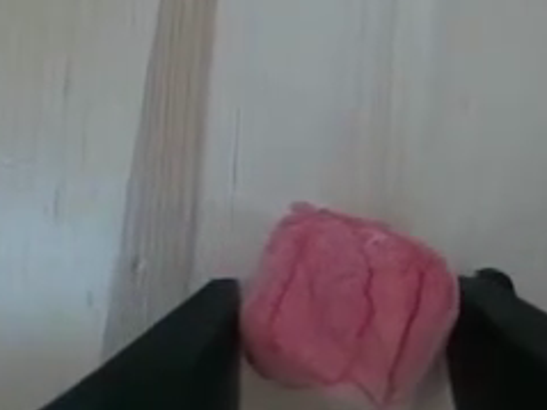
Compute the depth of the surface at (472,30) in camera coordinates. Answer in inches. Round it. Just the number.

4

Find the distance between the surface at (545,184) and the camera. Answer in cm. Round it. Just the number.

11

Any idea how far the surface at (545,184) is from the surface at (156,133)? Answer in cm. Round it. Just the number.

6

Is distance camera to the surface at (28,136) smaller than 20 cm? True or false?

True

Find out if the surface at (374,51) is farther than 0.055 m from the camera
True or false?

True

